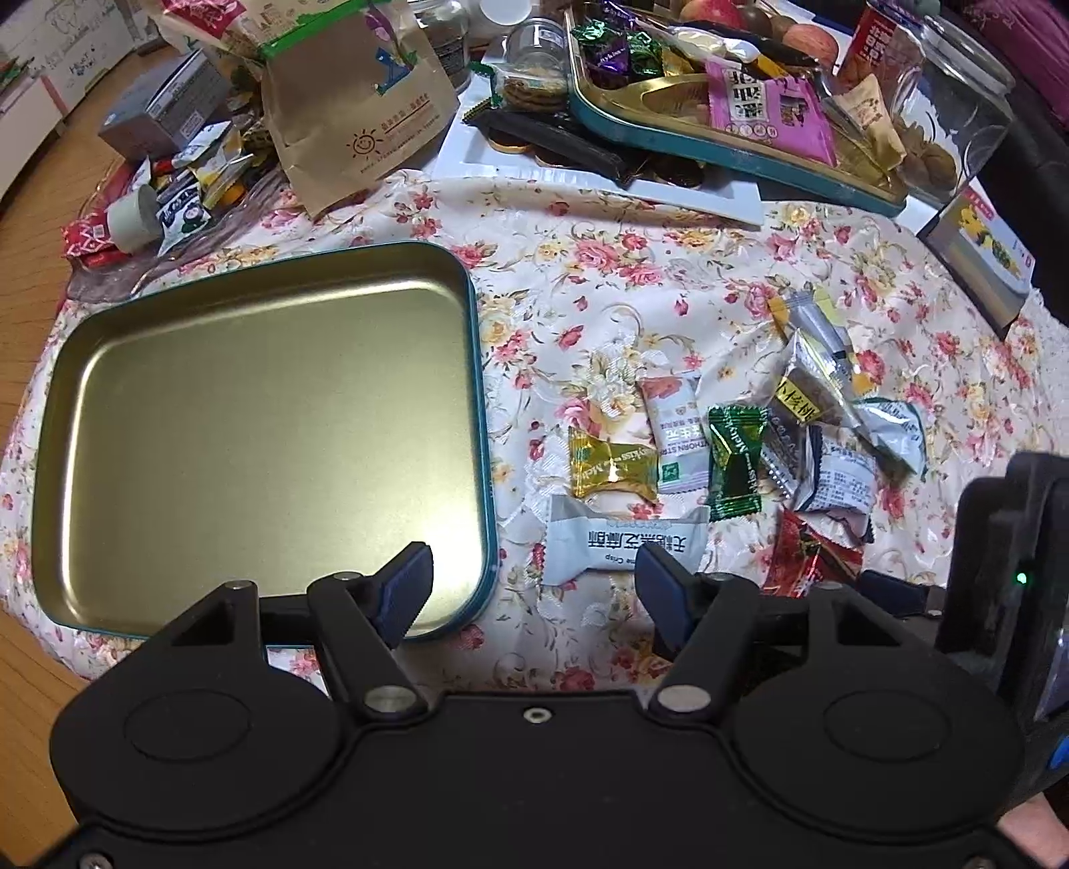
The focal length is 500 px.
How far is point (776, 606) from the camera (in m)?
0.09
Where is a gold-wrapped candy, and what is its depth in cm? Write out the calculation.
Position in the image: (599, 466)
Edge pixels: (570, 462), (656, 466)
Apparent span = √((656 - 570)² + (466 - 462)²) = 86 px
Physical span ≈ 4.3 cm
Distance from the camera = focal length × physical span / apparent span = 500 × 4.3 / 86 = 25.0 cm
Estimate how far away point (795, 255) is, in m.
0.30
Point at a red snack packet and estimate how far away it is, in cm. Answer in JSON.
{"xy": [803, 556], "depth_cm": 21.2}
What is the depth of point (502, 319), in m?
0.28
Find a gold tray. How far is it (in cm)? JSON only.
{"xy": [284, 424], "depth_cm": 25.1}
